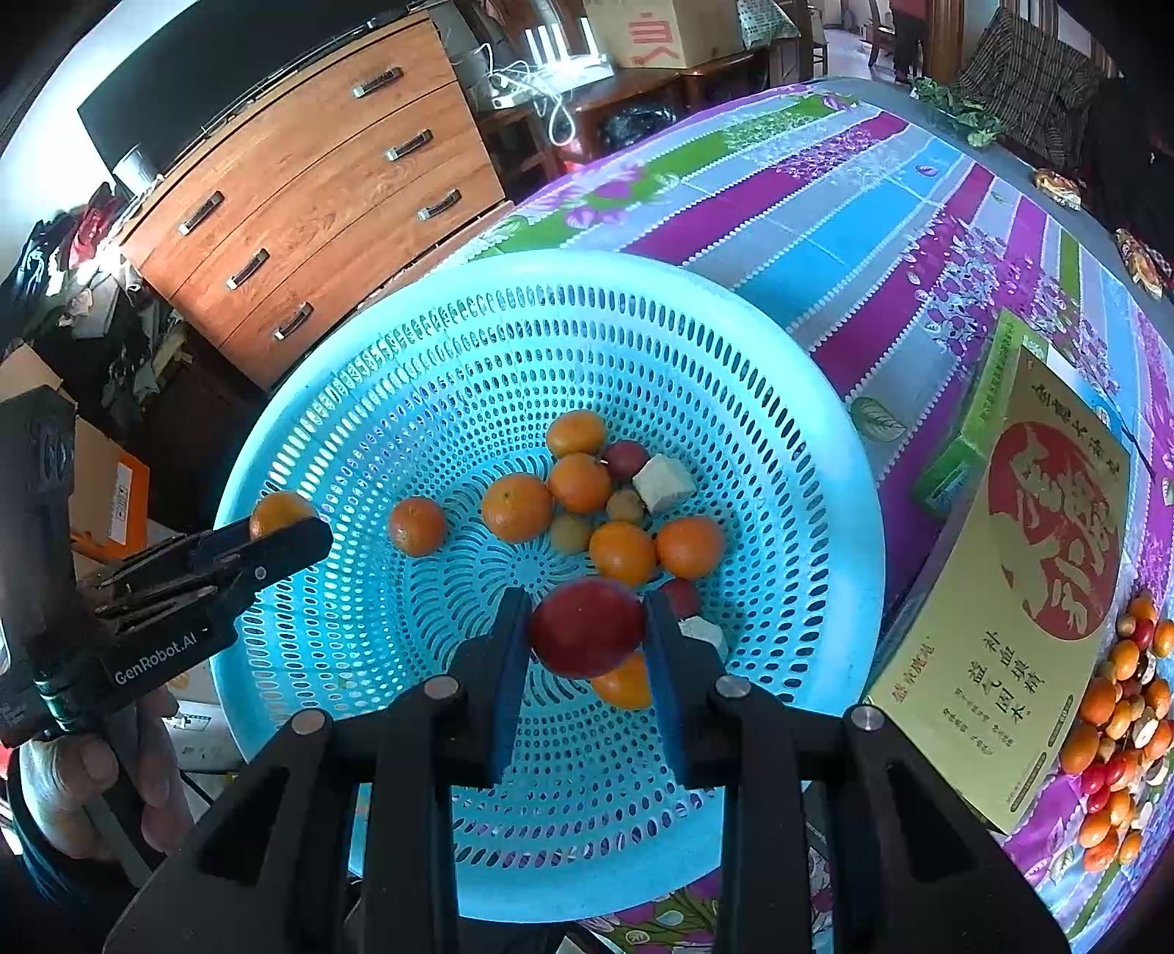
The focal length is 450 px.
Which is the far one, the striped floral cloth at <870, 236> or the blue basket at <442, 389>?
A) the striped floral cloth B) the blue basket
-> A
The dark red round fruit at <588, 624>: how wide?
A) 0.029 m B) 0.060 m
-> A
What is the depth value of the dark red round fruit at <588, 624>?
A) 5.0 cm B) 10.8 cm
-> B
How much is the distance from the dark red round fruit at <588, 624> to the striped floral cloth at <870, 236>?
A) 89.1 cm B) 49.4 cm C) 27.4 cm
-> B
